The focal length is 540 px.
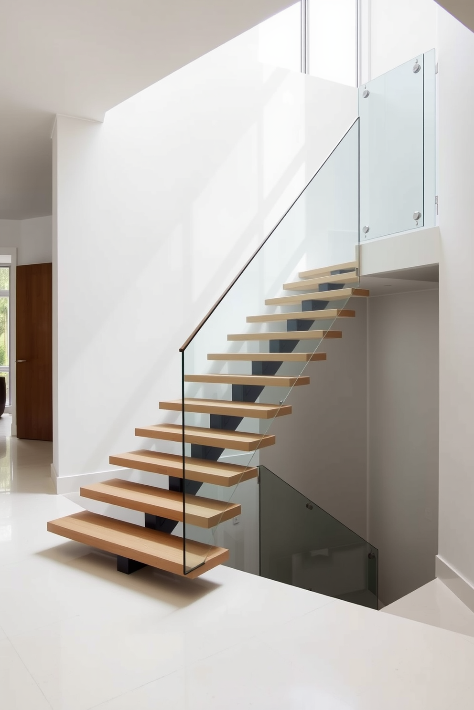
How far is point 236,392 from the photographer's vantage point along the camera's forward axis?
3742 millimetres

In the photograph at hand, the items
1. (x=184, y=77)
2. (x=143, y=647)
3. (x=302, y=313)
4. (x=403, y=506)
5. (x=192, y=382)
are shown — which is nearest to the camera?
(x=143, y=647)

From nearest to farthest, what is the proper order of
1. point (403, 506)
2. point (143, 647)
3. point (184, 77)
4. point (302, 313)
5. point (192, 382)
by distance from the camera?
point (143, 647) < point (192, 382) < point (302, 313) < point (184, 77) < point (403, 506)

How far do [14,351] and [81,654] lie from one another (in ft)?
24.0

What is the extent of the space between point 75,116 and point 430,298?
4.05 metres

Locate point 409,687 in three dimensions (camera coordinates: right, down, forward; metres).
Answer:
(0.65, 1.25, 2.01)

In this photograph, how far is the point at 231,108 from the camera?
560 centimetres

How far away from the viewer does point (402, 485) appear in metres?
6.40

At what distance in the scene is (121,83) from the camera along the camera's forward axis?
4.03 metres

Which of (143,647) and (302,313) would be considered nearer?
(143,647)

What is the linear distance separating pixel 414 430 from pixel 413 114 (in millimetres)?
3399

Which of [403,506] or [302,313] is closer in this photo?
[302,313]

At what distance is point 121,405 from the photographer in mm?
4930

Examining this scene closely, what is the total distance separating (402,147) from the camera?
470 cm

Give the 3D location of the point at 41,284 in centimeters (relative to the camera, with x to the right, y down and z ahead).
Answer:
(-272, -98, 744)

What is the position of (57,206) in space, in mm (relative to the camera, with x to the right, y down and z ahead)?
(-1542, -1275, 4609)

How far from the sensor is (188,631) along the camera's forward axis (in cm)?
242

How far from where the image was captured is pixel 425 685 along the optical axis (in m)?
2.02

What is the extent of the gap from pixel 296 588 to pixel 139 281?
315cm

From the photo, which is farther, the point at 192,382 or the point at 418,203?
the point at 418,203

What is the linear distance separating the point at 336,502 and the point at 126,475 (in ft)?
9.84

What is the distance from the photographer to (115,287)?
489cm

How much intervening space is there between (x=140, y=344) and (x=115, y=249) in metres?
0.90
